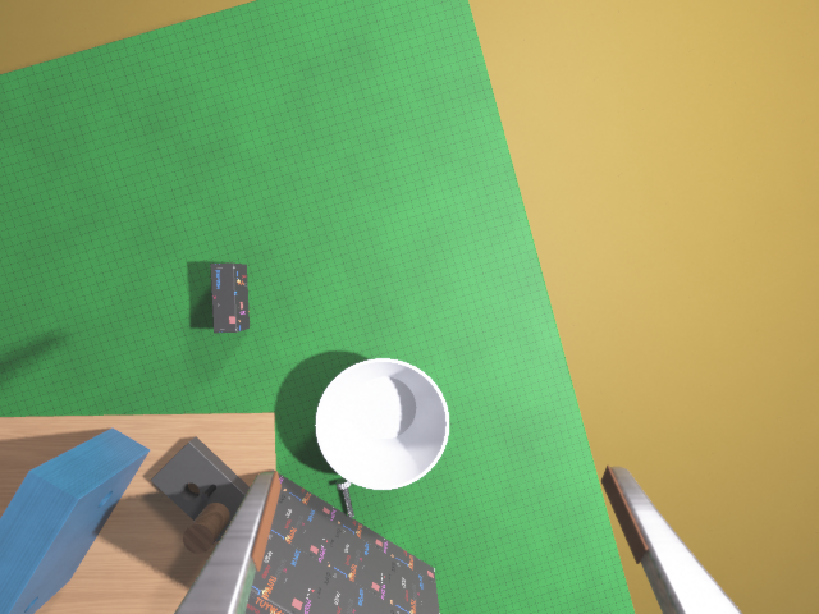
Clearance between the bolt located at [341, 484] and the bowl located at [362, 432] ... 4 centimetres
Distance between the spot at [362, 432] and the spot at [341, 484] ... 5 centimetres
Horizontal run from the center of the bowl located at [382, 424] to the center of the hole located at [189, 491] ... 20 centimetres
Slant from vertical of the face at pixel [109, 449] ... 0 degrees
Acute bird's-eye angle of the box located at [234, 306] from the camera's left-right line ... 89 degrees
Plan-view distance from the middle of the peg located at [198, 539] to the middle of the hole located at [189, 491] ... 3 centimetres
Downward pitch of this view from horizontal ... 86 degrees
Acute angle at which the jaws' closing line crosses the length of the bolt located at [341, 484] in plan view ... 78 degrees
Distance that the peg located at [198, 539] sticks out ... 4 centimetres
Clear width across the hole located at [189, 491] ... 2 centimetres
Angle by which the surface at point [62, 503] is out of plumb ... 90 degrees
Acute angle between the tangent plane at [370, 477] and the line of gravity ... 24 degrees
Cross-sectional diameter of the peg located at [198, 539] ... 3 centimetres
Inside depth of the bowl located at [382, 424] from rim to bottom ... 5 centimetres
